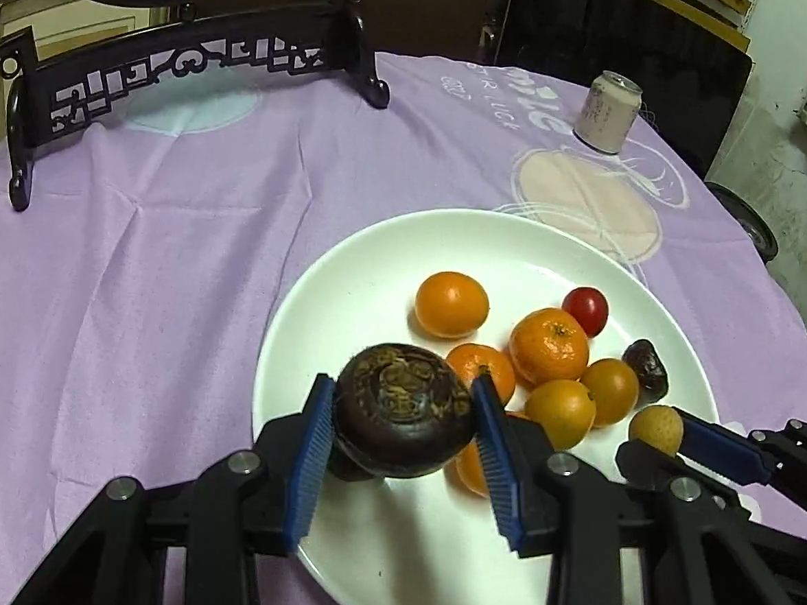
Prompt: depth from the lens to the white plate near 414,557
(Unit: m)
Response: In camera coordinates, the white plate near 414,557 has a depth of 0.152 metres.

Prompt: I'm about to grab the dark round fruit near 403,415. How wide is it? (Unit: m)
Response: The dark round fruit near 403,415 is roughly 0.036 metres across.

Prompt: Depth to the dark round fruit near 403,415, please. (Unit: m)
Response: The dark round fruit near 403,415 lies at roughly 0.102 metres from the camera.

